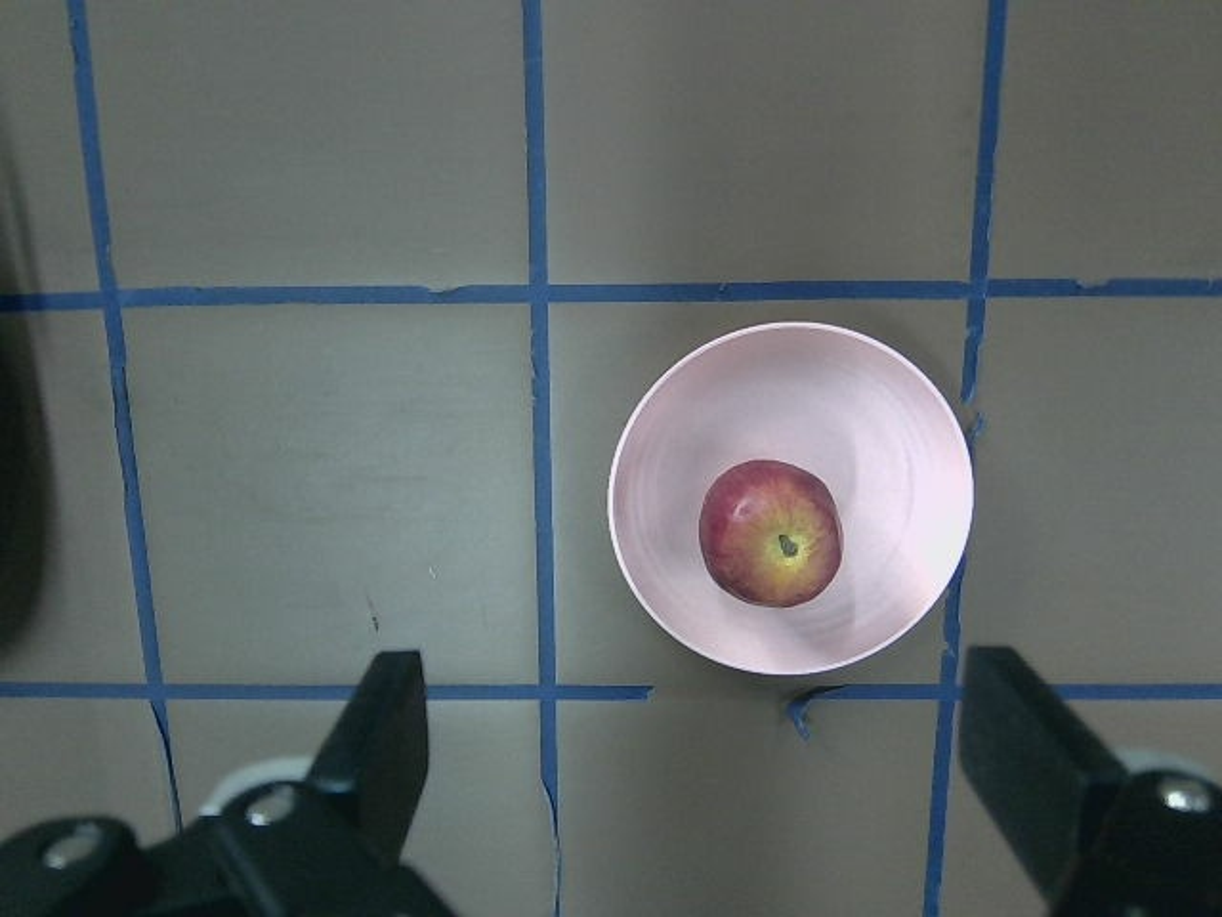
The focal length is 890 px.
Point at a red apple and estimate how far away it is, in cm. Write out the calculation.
Location: (768, 533)
Edge pixels: (771, 461), (771, 606)
Size in the image = 606 - 461 = 145 px
True size ≈ 7.4 cm
Distance = focal length · true size / size in the image = 890 · 7.4 / 145 = 45.4 cm
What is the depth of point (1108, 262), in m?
0.48
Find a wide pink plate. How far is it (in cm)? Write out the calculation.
Location: (879, 409)
Edge pixels: (661, 627), (919, 369)
Size in the image = √((919 - 661)² + (627 - 369)²) = 365 px
True size ≈ 19.4 cm
Distance = focal length · true size / size in the image = 890 · 19.4 / 365 = 47.3 cm
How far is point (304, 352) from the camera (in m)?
0.49
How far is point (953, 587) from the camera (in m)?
0.52
